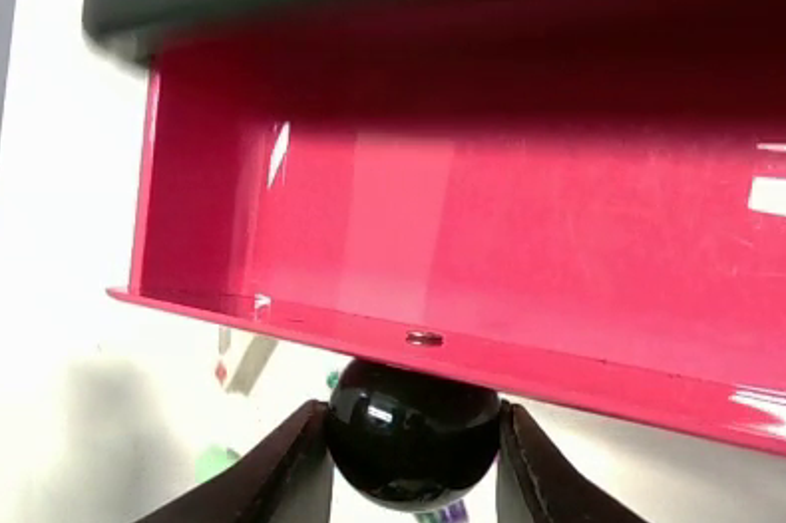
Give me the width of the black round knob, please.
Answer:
1.1 in
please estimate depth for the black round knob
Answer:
5.0 in
